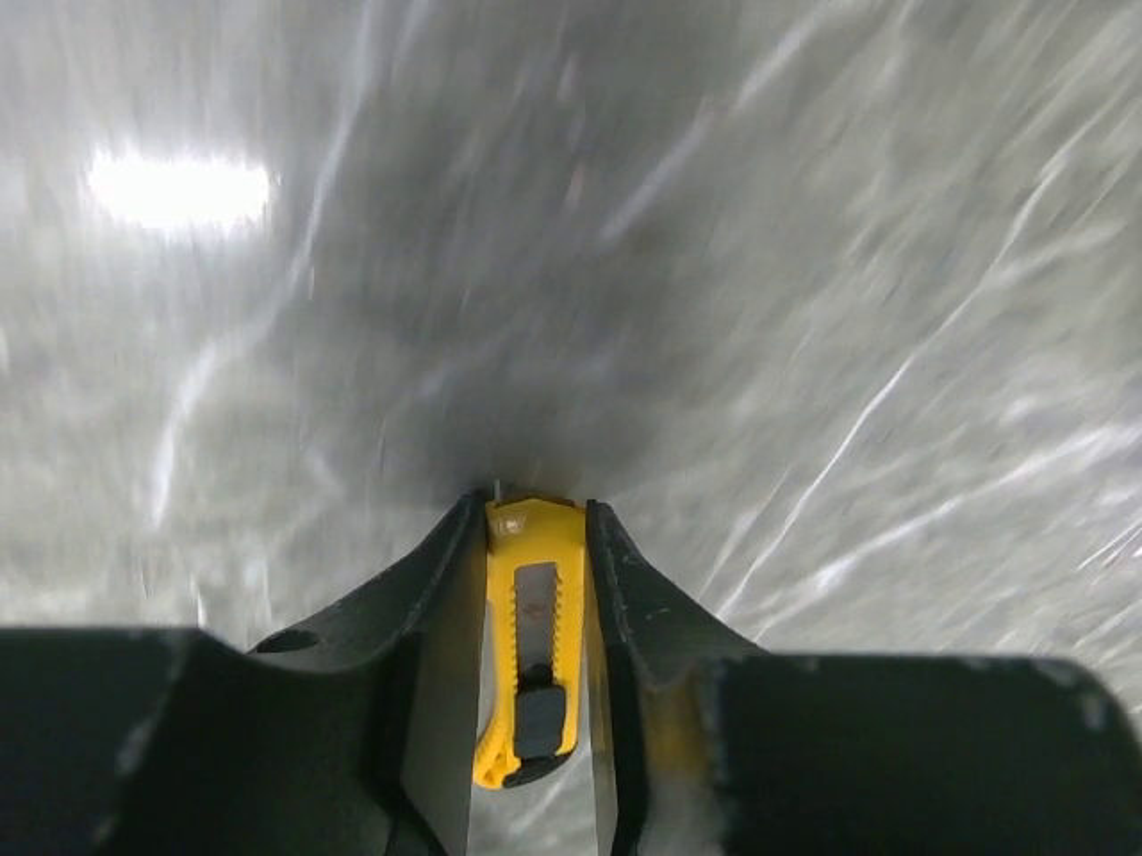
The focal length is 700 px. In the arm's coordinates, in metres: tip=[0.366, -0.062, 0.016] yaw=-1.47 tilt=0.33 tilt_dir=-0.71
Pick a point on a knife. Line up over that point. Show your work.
Knife: pixel (532, 641)
Going straight down, the gripper lands at: (540, 515)
Offset right in the picture ≈ -0.003 m
Offset up in the picture ≈ -0.040 m
Picture right, in the arm's axes = (cos(yaw), sin(yaw)) = (cos(-1.47), sin(-1.47)) = (0.101, -0.995)
Picture up, in the arm's axes = (-sin(yaw), cos(yaw)) = (0.995, 0.101)
Move = offset right × picture right + offset up × picture up = -0.003 × (0.101, -0.995) + (-0.040) × (0.995, 0.101) = (-0.040, -0.001) m
Target = tip + move = (0.366, -0.062) + (-0.040, -0.001) = (0.326, -0.063) m
Length of the move = √((-0.040)² + (-0.001)²) = 0.040 m
Lined up already (within 0.02 m)? 0.040 ≥ 0.02, so no
